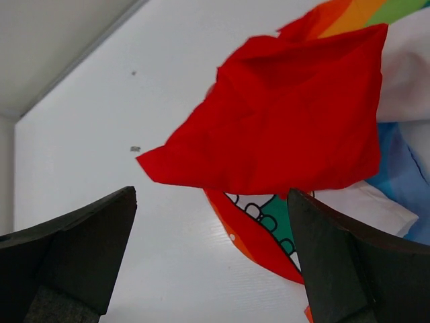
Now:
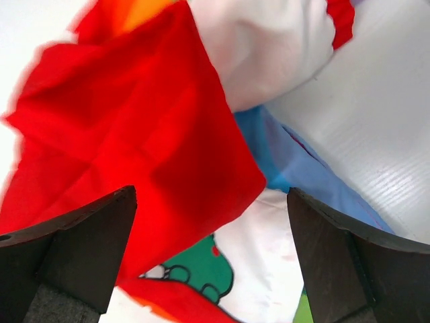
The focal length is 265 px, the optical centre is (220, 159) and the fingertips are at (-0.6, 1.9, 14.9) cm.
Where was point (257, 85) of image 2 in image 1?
[402, 106]
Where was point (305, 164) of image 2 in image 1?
[414, 182]
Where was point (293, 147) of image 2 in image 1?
[409, 166]
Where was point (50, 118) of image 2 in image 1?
[248, 75]
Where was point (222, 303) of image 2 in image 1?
[293, 256]
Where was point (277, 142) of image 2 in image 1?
[396, 156]
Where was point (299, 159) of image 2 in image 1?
[409, 176]
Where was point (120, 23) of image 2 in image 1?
[315, 33]
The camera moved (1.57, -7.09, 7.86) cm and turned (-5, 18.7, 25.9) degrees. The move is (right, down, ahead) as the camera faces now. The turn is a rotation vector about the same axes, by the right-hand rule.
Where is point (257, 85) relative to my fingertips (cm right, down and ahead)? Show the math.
Same point in image 1: (402, 106)
Lens distortion: small
Corrected for the turn = (402, 106) rotated by (5, -18.7, -25.9) degrees = (261, 41)
Shift in y = 41 - 85 = -44 px
Pixels from centre = 41 - 159 = -118 px
Depth = (focal length * move down - pixels from centre * move ahead) / shift = (265 * (-7.09) - (-118) * 7.86) / (-44) = (-1878.85 - (-927.48)) / (-44) = -951.37 / (-44) = 21.6 cm
Right of the camera = (x - centre x) * depth / focal length = (257 - 220) * 21.6 / 265 = 3.0 cm
Down from the camera = (y - centre y) * depth / focal length = (85 - 159) * 21.6 / 265 = -6.0 cm
Offset = (right, down, depth) - fingertips = (3.0, -6.0, 21.6) - (-0.6, 1.9, 14.9) = (3.6, -7.9, 6.7) cm
Would the fingertips close on that exact spot? no
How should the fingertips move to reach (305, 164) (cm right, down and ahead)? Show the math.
Same point in image 1: (414, 182)
Lens distortion: small
Corrected for the turn = (414, 182) rotated by (5, -18.7, -25.9) degrees = (294, 101)
Shift in y = 101 - 164 = -63 px
Pixels from centre = 101 - 159 = -58 px
Depth = (focal length * move down - pixels from centre * move ahead) / shift = (265 * (-7.09) - (-58) * 7.86) / (-63) = (-1878.85 - (-455.88)) / (-63) = -1422.97 / (-63) = 22.6 cm
Right of the camera = (x - centre x) * depth / focal length = (305 - 220) * 22.6 / 265 = 7.2 cm
Down from the camera = (y - centre y) * depth / focal length = (164 - 159) * 22.6 / 265 = 0.4 cm
Offset = (right, down, depth) - fingertips = (7.2, 0.4, 22.6) - (-0.6, 1.9, 14.9) = (7.8, -1.5, 7.7) cm
Would the fingertips close on that exact spot? no
